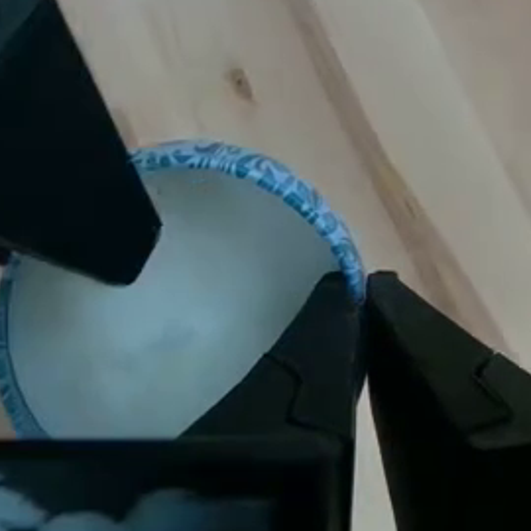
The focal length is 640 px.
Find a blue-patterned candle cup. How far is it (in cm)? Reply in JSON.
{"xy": [120, 358], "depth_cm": 10.7}
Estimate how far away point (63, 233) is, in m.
0.08
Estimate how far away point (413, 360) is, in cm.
7.4
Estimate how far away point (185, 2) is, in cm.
32.3
